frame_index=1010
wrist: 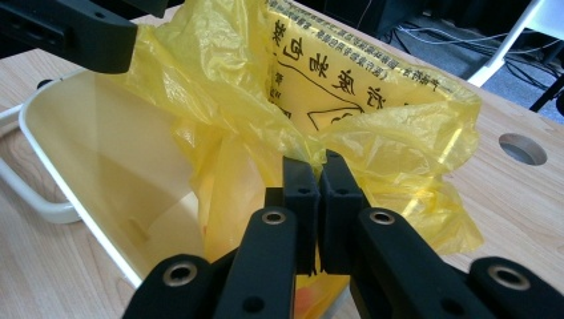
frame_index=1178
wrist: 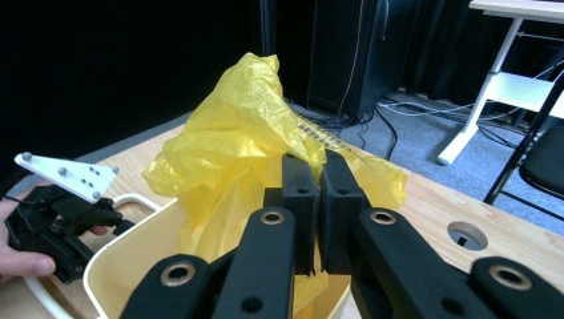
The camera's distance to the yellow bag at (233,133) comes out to 13.7 centimetres.
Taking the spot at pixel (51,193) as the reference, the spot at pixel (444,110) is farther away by 159.2 centimetres.
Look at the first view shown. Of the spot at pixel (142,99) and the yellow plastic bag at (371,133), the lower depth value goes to the yellow plastic bag at (371,133).
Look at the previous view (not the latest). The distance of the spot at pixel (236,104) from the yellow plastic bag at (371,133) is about 6.2 centimetres.
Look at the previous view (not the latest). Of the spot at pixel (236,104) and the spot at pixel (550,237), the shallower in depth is the spot at pixel (236,104).
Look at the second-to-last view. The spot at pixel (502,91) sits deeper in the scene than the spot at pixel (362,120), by 130.1 centimetres.
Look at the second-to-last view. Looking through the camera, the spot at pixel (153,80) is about 15.3 centimetres away.
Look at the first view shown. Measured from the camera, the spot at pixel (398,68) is 16.0 centimetres away.
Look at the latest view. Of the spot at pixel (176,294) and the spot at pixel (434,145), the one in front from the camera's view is the spot at pixel (176,294).
